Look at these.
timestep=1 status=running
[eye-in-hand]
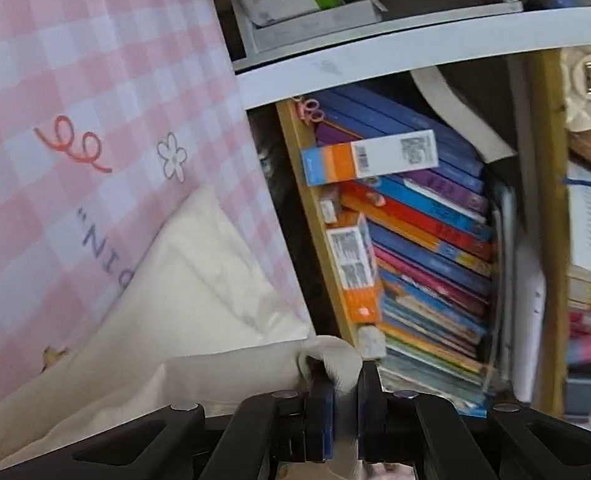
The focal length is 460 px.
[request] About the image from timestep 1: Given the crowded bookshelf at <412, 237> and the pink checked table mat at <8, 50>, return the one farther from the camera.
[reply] the crowded bookshelf
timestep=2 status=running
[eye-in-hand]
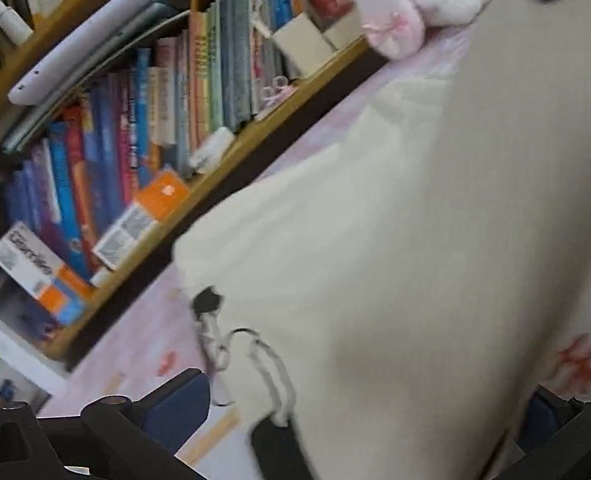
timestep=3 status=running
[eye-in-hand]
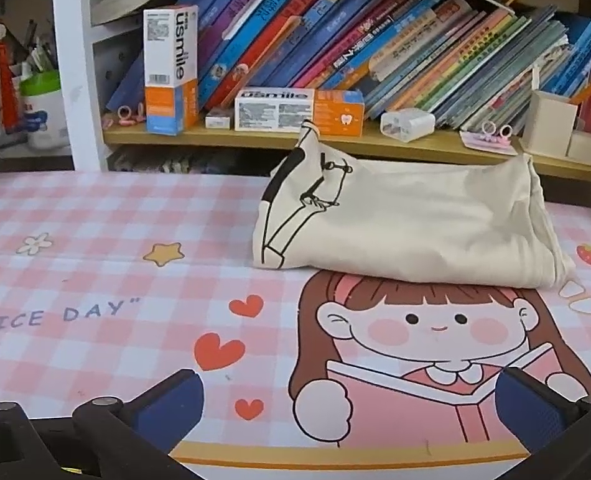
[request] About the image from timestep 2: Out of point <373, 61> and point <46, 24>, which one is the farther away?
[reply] point <373, 61>
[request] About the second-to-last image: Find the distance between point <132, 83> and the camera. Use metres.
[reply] 0.553 m
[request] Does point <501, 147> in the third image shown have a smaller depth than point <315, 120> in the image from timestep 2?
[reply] yes
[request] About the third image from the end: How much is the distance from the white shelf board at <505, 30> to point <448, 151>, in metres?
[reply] 0.188 m
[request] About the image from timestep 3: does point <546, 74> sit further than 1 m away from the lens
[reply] no
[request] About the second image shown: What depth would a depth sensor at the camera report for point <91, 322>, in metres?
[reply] 0.586 m
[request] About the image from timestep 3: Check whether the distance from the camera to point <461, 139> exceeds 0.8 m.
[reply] no
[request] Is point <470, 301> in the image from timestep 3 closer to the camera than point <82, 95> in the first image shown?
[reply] no
